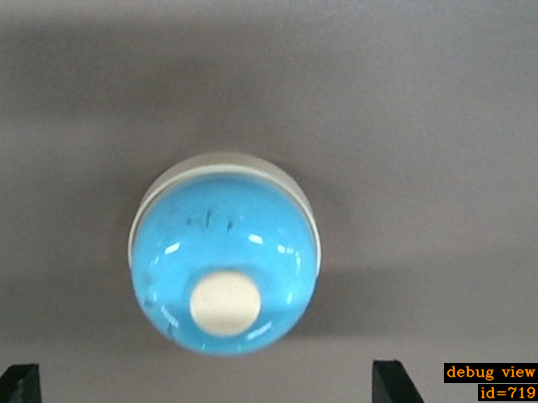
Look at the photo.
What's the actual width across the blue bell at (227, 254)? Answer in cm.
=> 5.9
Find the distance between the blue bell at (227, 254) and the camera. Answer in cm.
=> 16.0
